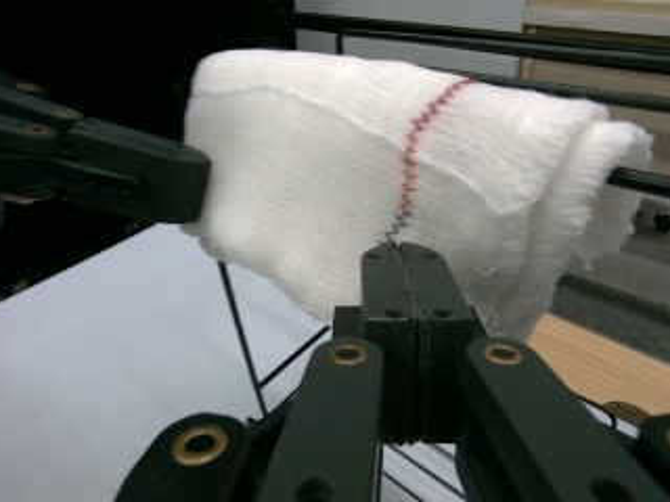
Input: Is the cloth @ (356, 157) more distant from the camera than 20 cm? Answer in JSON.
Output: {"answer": false}
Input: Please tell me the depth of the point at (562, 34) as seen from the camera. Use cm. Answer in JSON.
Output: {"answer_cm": 109.5}
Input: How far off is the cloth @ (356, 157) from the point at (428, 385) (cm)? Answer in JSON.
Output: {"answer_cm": 7.5}
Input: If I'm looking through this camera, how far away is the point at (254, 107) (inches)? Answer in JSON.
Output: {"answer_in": 5.8}
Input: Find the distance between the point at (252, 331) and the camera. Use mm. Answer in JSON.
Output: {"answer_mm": 434}
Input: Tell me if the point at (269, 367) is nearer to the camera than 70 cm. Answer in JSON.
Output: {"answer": true}
